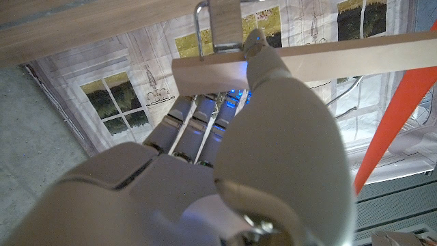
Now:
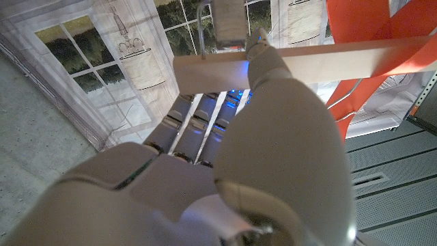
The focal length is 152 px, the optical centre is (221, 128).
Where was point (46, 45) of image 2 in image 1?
[86, 95]
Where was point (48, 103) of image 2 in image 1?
[77, 144]
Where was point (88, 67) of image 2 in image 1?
[118, 112]
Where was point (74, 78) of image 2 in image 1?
[104, 122]
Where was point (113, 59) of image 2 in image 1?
[140, 106]
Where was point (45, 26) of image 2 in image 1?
[90, 80]
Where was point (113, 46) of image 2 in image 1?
[142, 95]
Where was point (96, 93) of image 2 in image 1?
[120, 136]
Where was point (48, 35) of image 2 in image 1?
[91, 87]
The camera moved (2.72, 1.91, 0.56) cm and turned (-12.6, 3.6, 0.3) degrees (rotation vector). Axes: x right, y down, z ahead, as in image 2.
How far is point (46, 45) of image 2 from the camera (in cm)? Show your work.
Same point in image 1: (86, 95)
Lens distortion: small, but non-square pixels can throw off triangulation
Depth ≈ 46.1 cm
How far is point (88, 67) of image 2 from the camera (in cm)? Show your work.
Same point in image 1: (118, 112)
Lens distortion: small, but non-square pixels can throw off triangulation
Depth ≈ 51.0 cm
